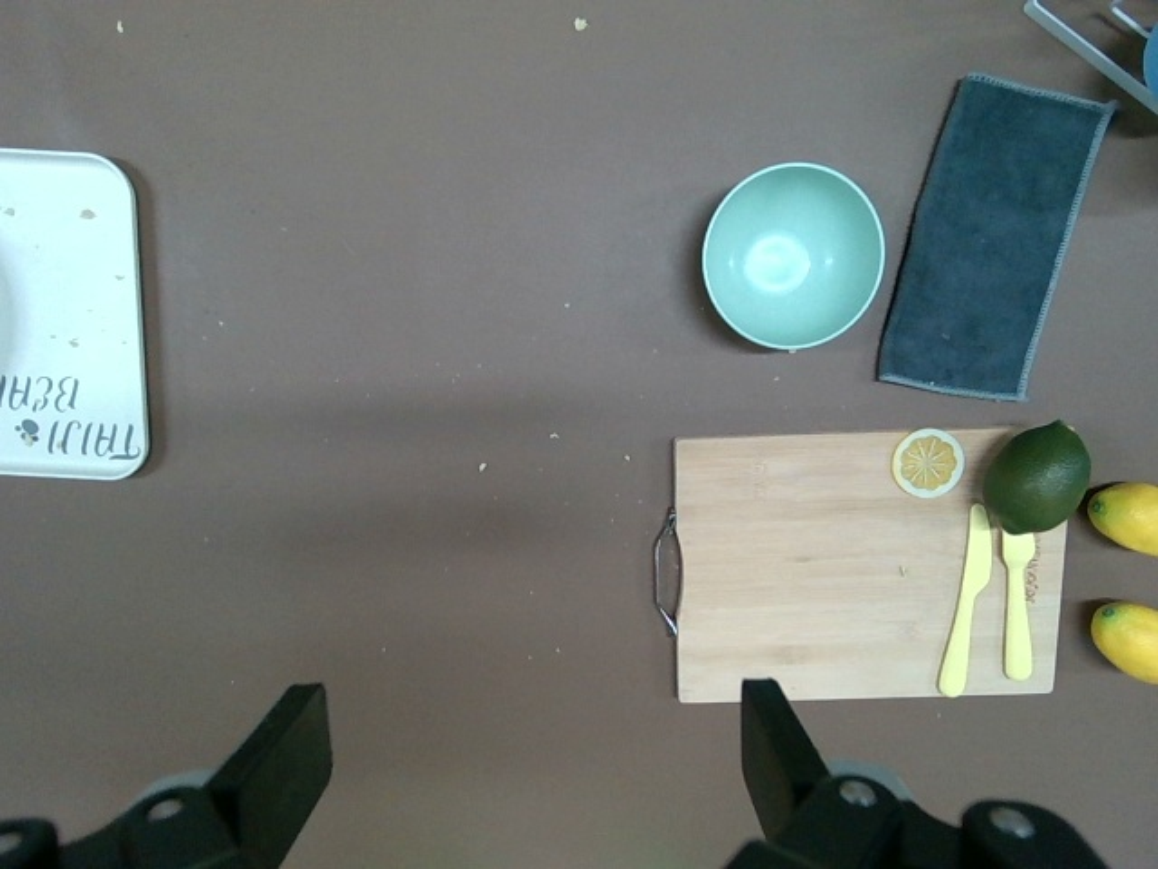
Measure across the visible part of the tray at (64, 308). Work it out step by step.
Physical size ≈ 26.6 cm
Opposite edges: (75, 152), (75, 477)
Size in pixels = 477 − 152 = 325 px
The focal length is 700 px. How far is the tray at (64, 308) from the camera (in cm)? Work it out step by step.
Depth = focal length × physical size ÷ size in pixels = 700 × 26.6 ÷ 325 = 57.3 cm
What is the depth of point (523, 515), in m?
0.597
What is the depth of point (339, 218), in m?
0.558
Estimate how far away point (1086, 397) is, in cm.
57.0
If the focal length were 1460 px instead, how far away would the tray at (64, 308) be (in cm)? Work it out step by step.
Depth = focal length × physical size ÷ size in pixels = 1460 × 26.6 ÷ 325 = 119.5 cm
